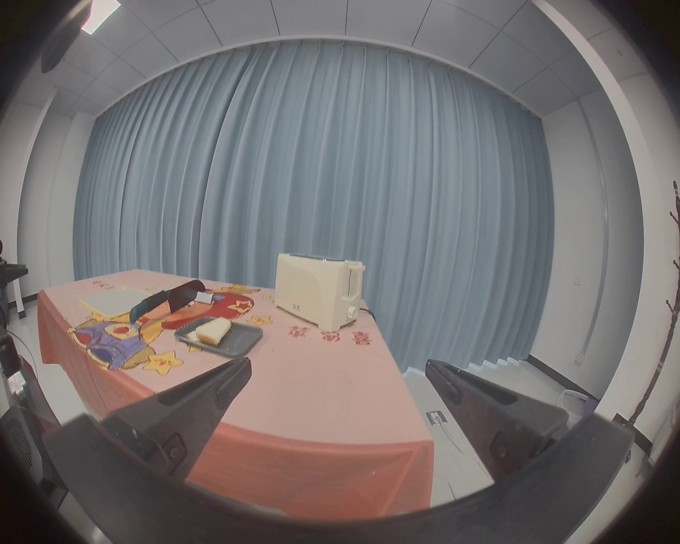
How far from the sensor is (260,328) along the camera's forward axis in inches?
13.94

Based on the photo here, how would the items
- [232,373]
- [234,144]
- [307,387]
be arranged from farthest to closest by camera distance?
1. [234,144]
2. [307,387]
3. [232,373]

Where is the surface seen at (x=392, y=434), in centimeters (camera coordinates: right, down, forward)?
(5.9, 18.4, 16.2)

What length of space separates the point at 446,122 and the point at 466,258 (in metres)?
1.101

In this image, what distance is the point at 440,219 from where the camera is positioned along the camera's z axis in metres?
1.189

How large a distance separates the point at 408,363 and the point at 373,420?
1.409m

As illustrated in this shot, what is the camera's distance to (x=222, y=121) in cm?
103.3

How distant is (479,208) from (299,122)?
4.817 feet

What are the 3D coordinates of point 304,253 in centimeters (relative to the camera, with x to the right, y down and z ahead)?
(-22.5, -12.1, 115.9)

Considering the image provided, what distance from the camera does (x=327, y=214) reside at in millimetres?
1167

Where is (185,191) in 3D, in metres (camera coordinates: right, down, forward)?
(-1.183, -0.618, 1.084)

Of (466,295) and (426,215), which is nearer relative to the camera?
(426,215)

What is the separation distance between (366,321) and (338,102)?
148.7cm

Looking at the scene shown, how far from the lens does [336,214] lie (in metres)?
1.168

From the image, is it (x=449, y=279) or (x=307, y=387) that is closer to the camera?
(x=307, y=387)

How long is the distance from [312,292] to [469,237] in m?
1.340

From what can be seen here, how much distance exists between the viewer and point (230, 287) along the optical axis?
25.63 inches

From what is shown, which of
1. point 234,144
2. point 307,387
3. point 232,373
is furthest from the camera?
point 234,144

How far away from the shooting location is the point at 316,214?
3.760 feet

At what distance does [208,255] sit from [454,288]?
1841 millimetres

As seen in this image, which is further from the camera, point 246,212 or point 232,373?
point 246,212

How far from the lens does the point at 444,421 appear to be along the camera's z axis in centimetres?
84.7

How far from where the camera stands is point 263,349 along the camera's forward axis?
0.304 m
